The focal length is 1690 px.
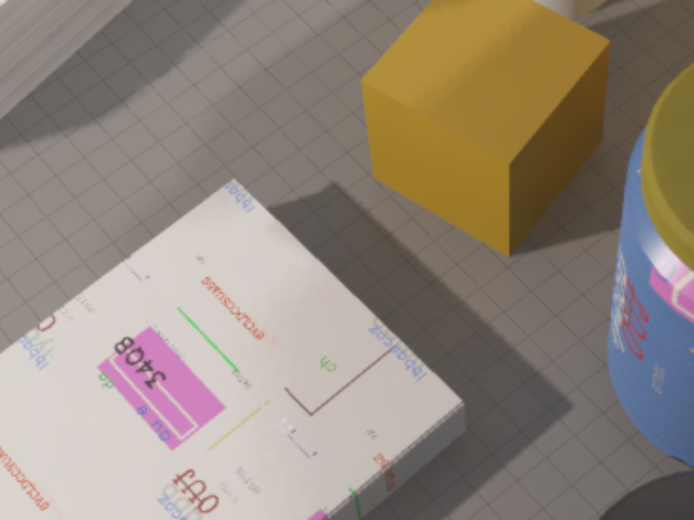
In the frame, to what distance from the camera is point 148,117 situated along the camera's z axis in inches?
24.88

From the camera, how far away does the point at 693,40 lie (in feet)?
2.065

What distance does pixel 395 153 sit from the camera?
0.584 metres

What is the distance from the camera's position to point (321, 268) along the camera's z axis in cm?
56.8

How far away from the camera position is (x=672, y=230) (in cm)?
44.7

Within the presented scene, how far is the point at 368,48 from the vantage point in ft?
2.100
